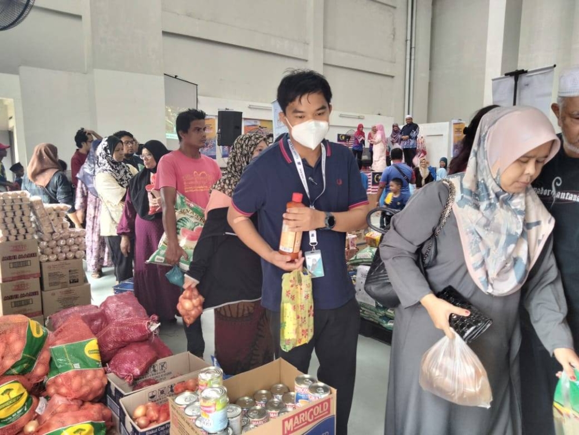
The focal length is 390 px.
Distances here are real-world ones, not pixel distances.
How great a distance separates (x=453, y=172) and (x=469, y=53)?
13.1 meters

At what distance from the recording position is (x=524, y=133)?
1.05 m

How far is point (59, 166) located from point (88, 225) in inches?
28.6

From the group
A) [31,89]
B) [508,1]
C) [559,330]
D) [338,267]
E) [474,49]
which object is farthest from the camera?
[474,49]

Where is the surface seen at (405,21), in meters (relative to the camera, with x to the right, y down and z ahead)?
(3.87, -6.55, 13.01)

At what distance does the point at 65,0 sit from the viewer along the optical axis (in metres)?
6.89

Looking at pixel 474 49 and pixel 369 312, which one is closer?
pixel 369 312

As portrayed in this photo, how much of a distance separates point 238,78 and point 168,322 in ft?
25.1

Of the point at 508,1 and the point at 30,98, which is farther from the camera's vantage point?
the point at 508,1

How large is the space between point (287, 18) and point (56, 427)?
419 inches

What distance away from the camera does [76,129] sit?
6.81 meters

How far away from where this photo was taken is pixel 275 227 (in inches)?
58.4

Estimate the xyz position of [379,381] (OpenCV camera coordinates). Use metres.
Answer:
(0.56, 1.02, 2.41)

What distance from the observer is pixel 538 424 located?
1542 millimetres

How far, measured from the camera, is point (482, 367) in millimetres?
1104

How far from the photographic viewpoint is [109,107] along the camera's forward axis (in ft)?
20.9

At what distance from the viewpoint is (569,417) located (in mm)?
1155

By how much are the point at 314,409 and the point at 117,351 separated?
1227 mm

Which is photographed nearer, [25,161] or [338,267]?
[338,267]

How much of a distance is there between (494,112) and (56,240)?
304cm

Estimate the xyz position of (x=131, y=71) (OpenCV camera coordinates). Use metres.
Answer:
(-2.67, -2.47, 6.56)

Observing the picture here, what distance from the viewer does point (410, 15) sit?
12.9 meters

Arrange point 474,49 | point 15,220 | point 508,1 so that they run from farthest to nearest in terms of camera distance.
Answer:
point 474,49 → point 508,1 → point 15,220
